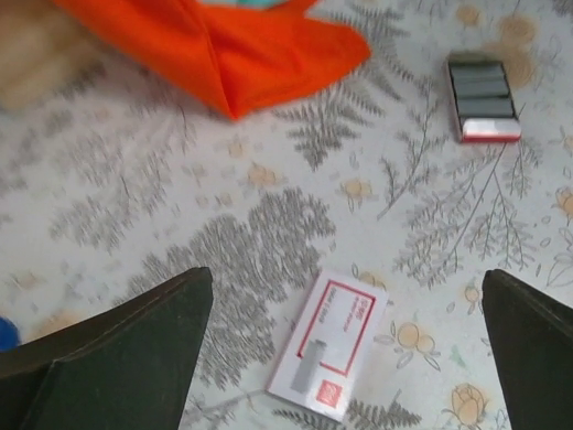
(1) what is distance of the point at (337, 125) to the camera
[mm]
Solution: 311 mm.
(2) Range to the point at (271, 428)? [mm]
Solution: 229 mm.
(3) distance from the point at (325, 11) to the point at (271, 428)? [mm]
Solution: 295 mm.
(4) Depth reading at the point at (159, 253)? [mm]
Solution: 279 mm.
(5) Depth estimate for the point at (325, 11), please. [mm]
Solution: 364 mm.
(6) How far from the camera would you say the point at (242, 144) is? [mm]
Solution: 310 mm.
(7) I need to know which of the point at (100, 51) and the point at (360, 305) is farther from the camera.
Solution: The point at (100, 51).
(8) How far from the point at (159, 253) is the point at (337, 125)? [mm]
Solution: 136 mm.
